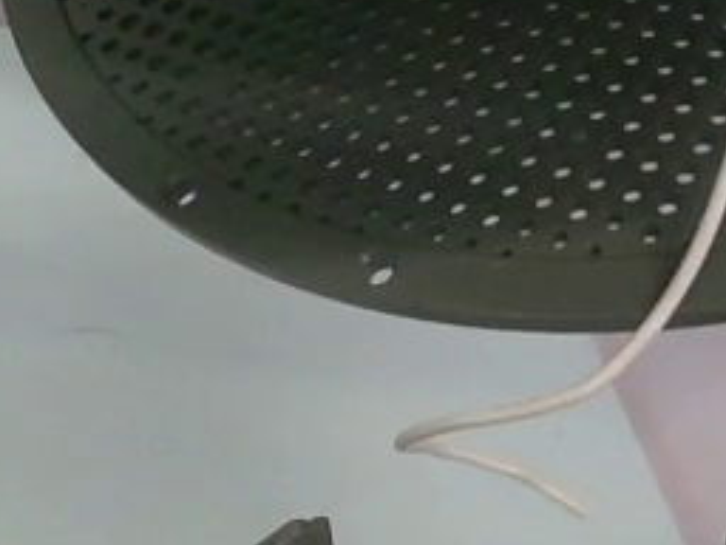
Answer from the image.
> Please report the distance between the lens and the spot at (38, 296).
61.9 cm
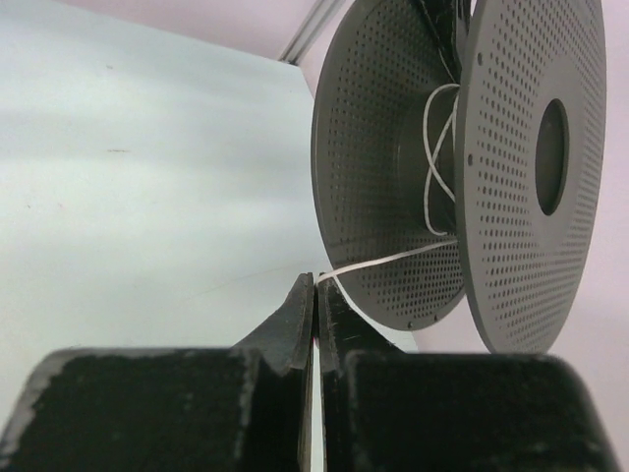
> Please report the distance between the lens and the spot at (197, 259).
47.6 cm
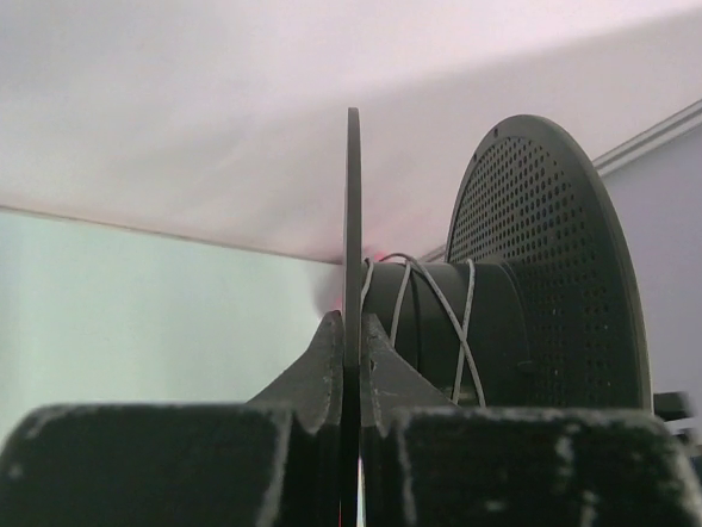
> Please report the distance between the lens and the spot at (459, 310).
17.4 cm
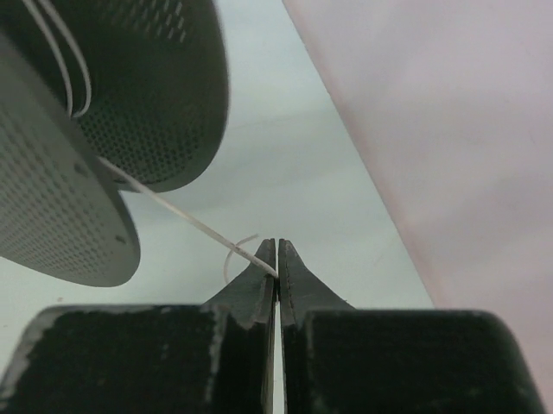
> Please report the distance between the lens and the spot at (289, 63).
57.8 cm
